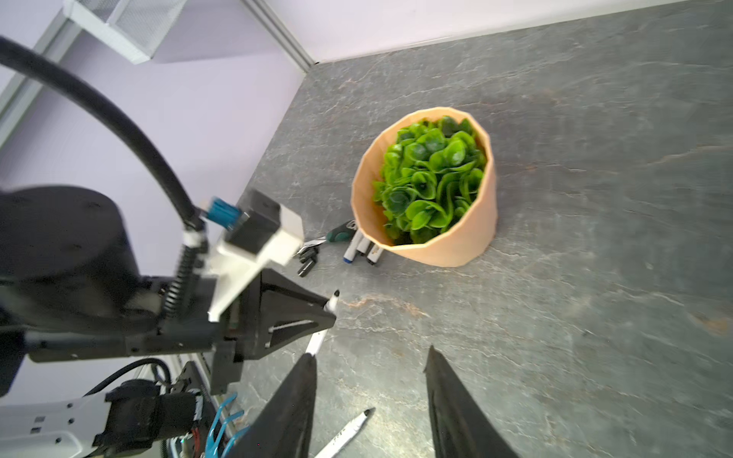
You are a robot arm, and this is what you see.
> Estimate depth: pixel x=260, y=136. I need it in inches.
28.3 inches
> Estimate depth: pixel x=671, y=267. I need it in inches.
8.3 inches
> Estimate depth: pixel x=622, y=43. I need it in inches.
11.5 inches
